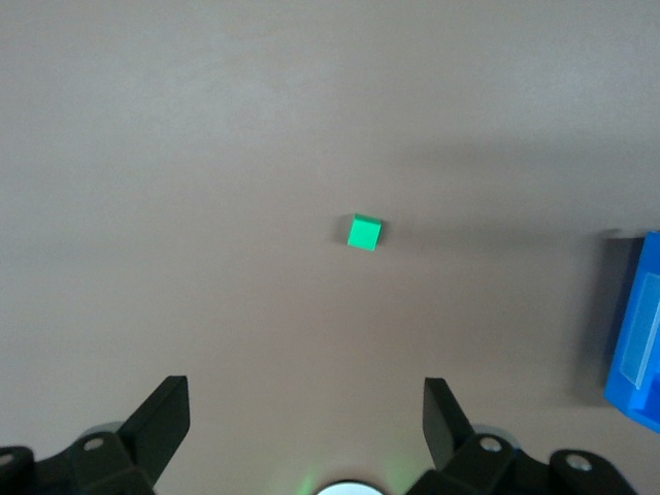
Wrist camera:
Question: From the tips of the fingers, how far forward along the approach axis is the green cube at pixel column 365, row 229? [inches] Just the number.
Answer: 13.7

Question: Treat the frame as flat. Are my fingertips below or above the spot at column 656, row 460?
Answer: Above

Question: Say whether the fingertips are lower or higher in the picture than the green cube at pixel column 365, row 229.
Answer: Lower

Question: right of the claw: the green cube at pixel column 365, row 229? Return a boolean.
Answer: True

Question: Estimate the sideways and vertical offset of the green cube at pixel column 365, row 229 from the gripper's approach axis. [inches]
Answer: 2.0 right / 2.4 up

